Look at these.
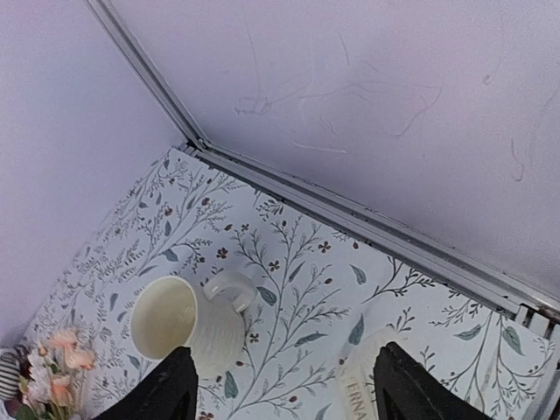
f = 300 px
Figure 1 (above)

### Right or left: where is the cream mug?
Left

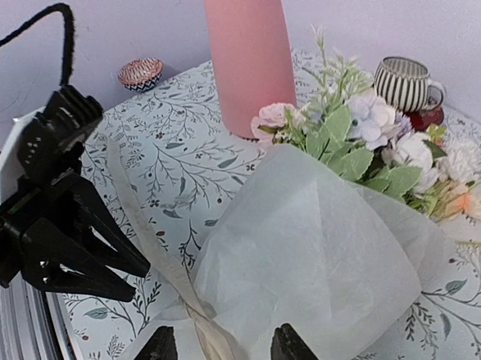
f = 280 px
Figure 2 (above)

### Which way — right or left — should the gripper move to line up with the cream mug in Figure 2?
Right

